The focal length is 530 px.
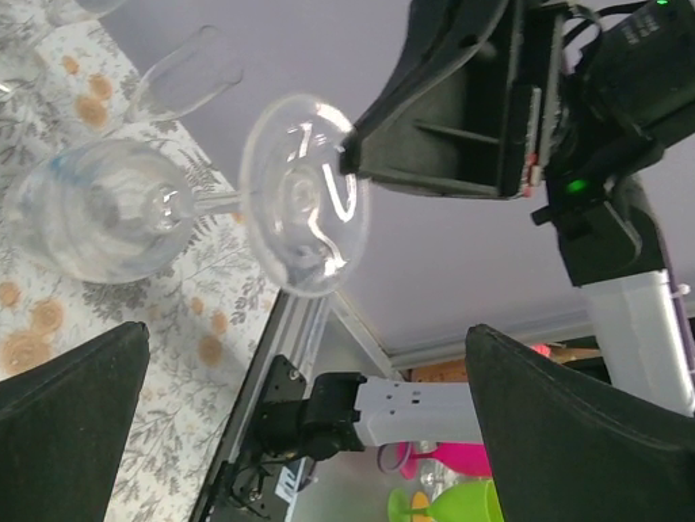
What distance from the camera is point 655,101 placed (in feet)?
0.93

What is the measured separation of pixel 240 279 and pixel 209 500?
0.28 metres

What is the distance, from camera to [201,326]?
2.050 ft

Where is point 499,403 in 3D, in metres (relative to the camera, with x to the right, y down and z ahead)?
(0.035, 0.033, 0.125)

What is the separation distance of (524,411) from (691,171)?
71.3 cm

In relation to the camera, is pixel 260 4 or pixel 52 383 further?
pixel 260 4

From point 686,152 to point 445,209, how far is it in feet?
0.99

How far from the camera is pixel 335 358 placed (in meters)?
0.85

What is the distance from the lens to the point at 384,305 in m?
0.94

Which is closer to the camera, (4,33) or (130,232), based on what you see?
(130,232)

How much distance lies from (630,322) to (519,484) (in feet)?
1.04

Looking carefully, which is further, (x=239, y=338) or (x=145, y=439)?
(x=239, y=338)

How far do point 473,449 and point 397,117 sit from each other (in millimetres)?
742

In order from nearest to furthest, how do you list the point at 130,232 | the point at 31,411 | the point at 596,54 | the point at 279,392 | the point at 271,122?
the point at 31,411
the point at 271,122
the point at 130,232
the point at 596,54
the point at 279,392

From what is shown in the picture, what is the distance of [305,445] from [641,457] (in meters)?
0.56

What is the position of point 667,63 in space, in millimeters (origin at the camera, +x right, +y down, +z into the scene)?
(160, -99, 271)

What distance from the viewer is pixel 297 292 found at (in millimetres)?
168

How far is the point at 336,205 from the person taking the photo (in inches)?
7.38

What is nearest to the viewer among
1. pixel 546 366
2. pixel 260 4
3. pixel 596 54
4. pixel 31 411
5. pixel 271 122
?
pixel 31 411

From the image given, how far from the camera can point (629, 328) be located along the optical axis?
38.6 centimetres

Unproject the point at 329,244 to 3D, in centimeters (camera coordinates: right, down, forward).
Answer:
(-0.6, -0.6, 18.3)

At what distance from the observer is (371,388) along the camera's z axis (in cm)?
59.0

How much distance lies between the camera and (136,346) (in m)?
0.14
